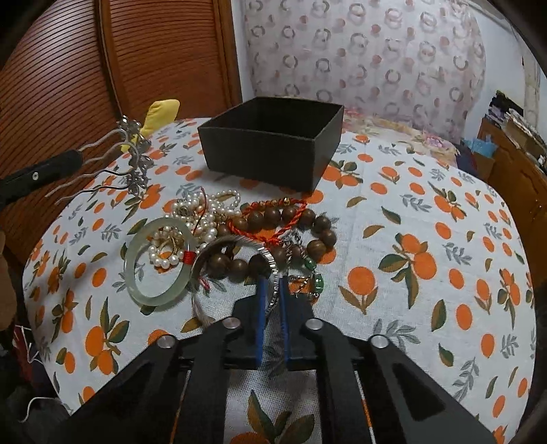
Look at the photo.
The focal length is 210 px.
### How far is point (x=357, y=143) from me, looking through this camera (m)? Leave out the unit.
0.263

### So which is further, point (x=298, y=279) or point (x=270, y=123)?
point (x=270, y=123)

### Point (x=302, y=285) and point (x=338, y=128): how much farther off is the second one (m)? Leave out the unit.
0.088

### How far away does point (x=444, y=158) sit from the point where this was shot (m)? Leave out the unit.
0.762

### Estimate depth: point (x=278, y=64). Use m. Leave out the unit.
1.603

